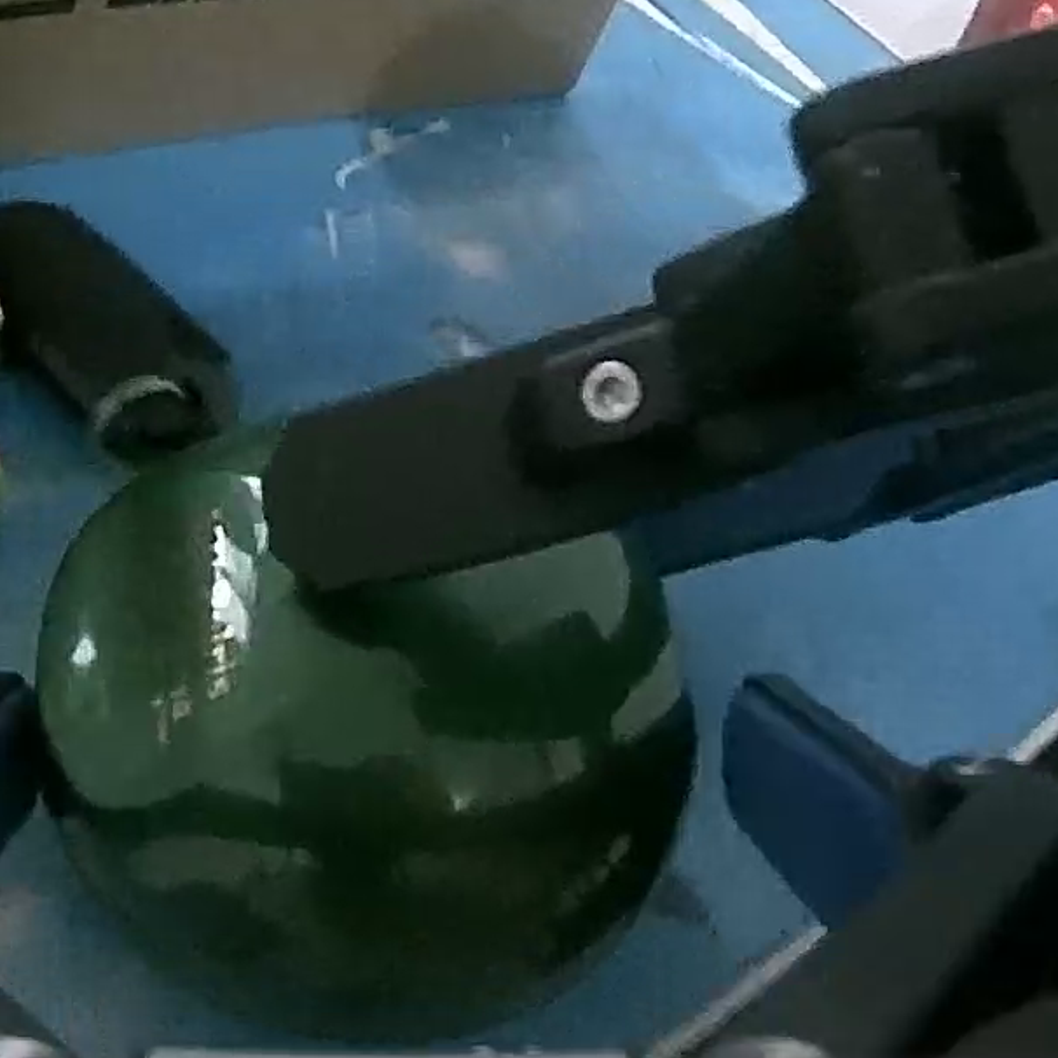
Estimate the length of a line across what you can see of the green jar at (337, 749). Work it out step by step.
True size ~ 7.0 cm
Opposite edges: (39, 655), (665, 854)
Size in pixels = sqrt((665 - 39)**2 + (854 - 655)**2) = 657 px
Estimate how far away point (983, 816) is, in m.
0.087
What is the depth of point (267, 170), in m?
0.280
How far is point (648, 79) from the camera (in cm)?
35.2
